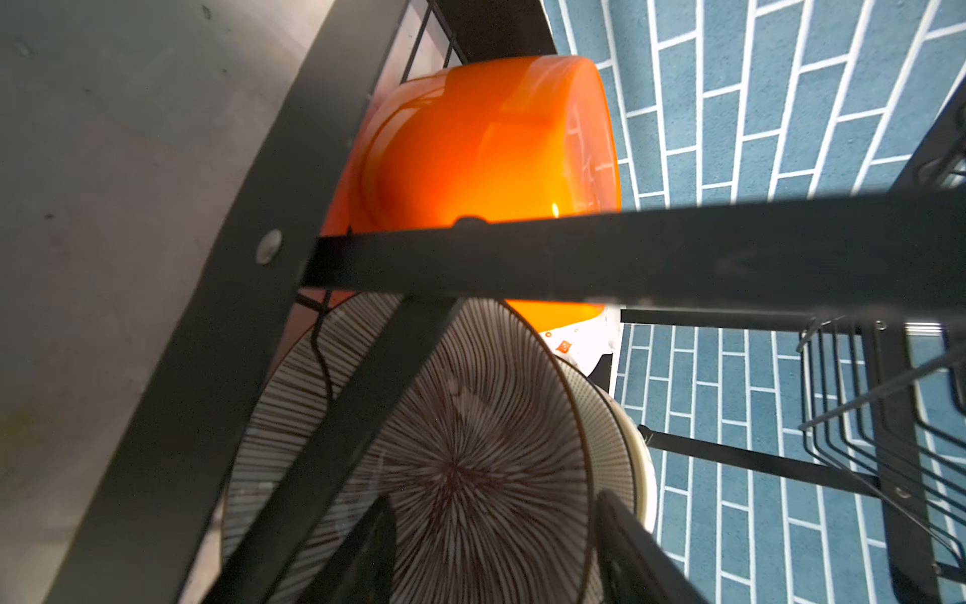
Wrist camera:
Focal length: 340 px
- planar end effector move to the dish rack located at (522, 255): right 0.5cm, up 7.3cm
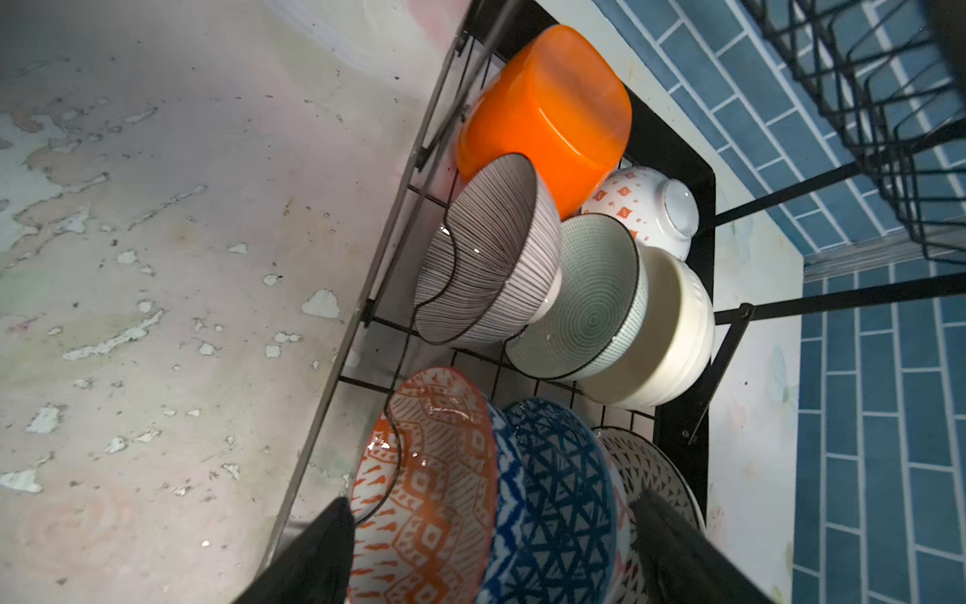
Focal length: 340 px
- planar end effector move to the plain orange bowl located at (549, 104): right 3.7cm, up 10.2cm
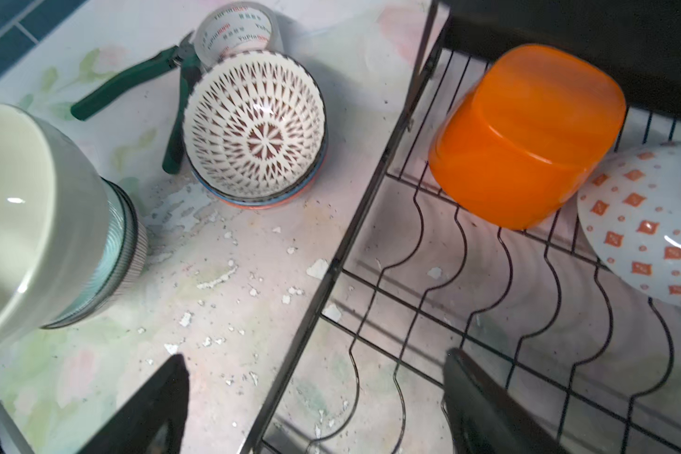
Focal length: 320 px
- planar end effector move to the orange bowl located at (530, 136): right 14.2cm, up 2.4cm
